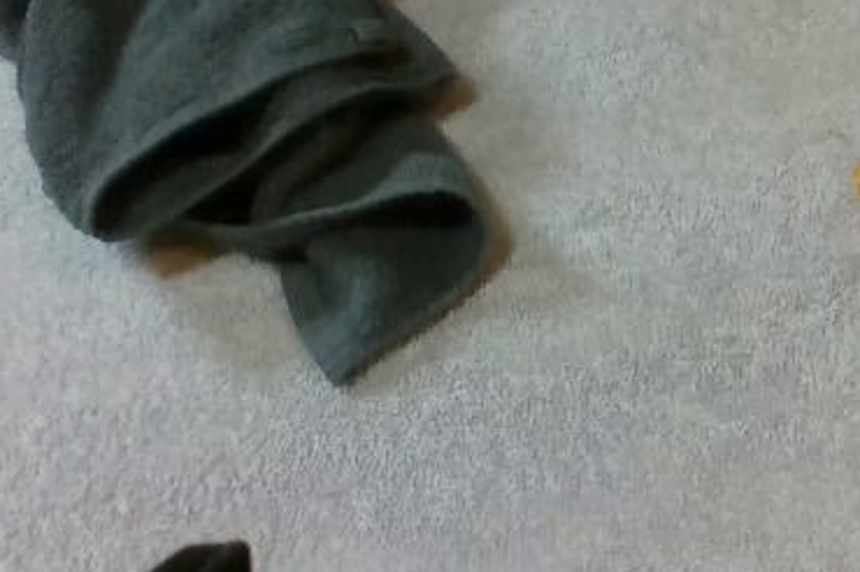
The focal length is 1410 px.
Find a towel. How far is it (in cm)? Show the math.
Position in the image: (224, 91)
Opposite edges: (57, 204), (414, 28)
Apparent span = √((414 − 57)² + (204 − 28)²) = 398 px
Actual span ≈ 14.2 cm
Depth = focal length × actual span / apparent span = 1410 × 14.2 / 398 = 50.3 cm
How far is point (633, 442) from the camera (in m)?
0.398
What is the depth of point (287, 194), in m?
0.464
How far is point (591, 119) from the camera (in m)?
0.503
